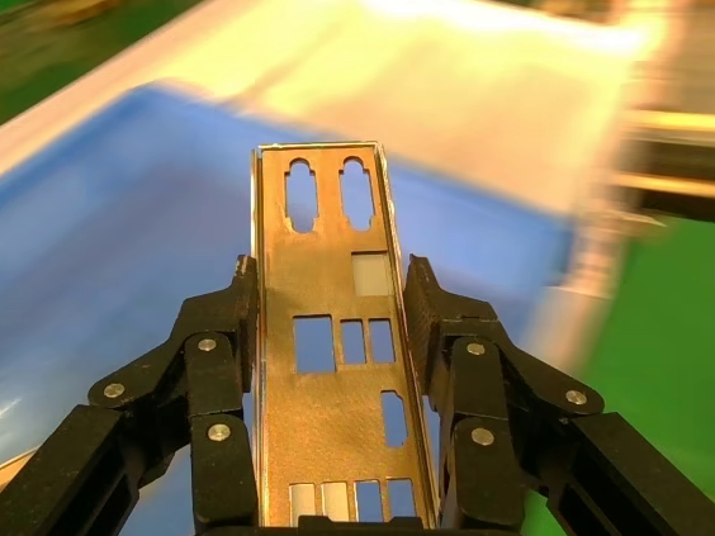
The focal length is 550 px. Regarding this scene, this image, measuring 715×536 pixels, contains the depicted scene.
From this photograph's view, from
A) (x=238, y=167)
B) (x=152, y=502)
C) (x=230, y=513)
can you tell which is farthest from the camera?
(x=238, y=167)

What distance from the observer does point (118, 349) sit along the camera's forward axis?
354 mm

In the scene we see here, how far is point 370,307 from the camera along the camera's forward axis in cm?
16.3

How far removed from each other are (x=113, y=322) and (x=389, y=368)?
278 millimetres

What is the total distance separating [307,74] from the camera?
2.007 ft

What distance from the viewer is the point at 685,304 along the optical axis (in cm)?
70.1

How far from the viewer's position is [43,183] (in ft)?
1.244

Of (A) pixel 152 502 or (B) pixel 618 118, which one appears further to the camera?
(B) pixel 618 118

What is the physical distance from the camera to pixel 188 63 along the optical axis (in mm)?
620

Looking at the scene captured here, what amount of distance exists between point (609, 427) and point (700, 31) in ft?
4.597

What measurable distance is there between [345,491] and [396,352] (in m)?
0.040

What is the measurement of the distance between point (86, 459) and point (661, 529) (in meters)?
0.090

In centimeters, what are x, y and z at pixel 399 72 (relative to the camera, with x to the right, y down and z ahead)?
(4.5, -21.4, 61.3)

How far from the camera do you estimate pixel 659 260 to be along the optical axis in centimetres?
75.9

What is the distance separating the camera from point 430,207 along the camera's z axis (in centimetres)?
37.3

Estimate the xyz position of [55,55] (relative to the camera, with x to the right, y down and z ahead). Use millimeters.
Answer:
(-1381, -975, 2394)

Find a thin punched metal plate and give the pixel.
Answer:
[326,340]

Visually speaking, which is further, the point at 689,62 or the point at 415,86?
the point at 689,62
